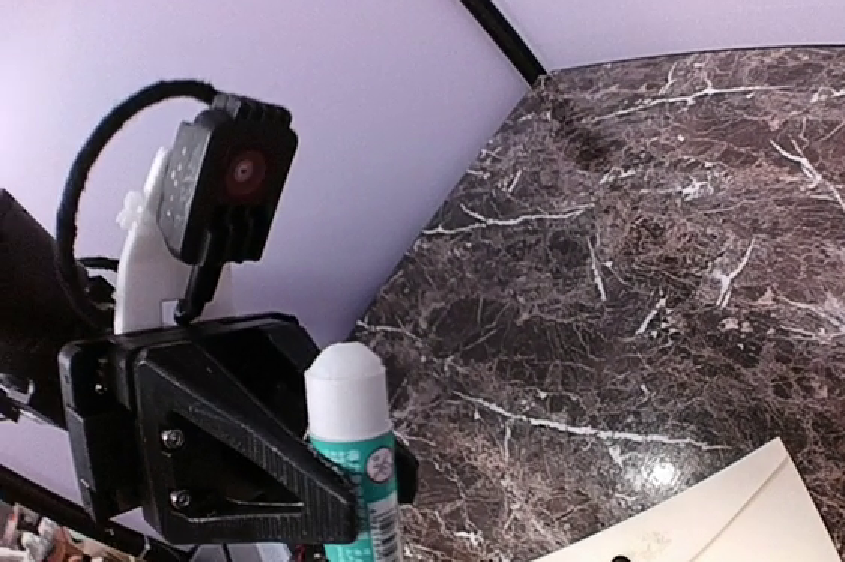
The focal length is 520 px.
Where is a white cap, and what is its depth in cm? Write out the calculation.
Location: (346, 377)
Edges: (344, 343), (350, 440)
Apparent size = √((350 − 344)² + (440 − 343)²) = 97 px
Real size ≈ 2.5 cm
Distance from the camera = focal length × real size ÷ apparent size = 520 × 2.5 ÷ 97 = 13.4 cm
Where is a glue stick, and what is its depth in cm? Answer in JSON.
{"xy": [349, 418], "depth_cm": 12.3}
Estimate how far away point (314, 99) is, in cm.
64.7
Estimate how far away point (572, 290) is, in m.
0.483
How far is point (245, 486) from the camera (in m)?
0.153
